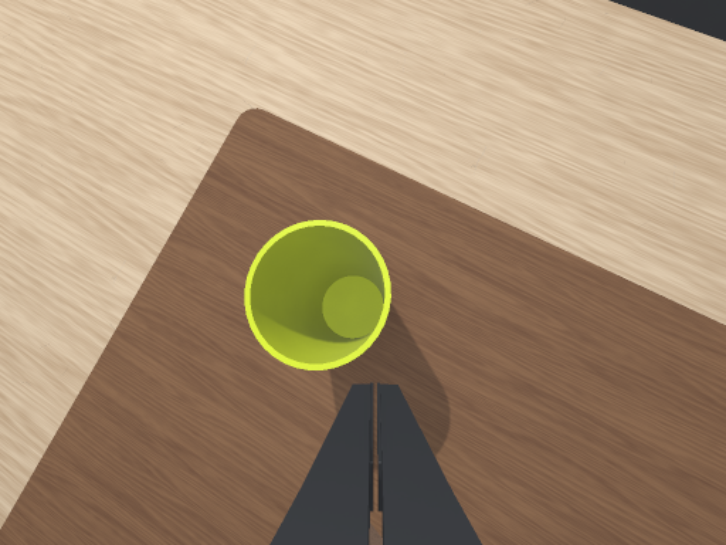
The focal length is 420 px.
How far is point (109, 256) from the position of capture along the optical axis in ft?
1.145

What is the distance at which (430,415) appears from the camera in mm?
292

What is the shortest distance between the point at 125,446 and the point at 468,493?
0.851 ft

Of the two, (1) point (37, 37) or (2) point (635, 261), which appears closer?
(2) point (635, 261)

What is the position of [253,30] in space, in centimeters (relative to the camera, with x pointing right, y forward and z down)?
(-9.5, 36.0, -20.9)

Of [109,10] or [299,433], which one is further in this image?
[109,10]

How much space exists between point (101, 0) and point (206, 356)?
1.145ft

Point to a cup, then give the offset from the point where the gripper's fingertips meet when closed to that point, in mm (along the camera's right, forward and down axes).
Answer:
[318, 294], offset (-36, 182, -21)

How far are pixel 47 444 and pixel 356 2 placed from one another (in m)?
0.441

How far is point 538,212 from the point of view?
30.1 centimetres

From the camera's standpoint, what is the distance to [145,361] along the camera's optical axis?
330mm

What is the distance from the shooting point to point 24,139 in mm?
379

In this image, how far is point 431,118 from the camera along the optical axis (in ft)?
1.063

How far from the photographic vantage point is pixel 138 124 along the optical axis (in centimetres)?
36.4

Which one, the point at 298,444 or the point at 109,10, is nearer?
the point at 298,444

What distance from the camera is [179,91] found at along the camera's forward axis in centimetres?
36.2

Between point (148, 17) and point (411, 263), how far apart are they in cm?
33.0

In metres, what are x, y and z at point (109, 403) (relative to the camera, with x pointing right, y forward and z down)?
(-0.201, 0.330, 0.104)
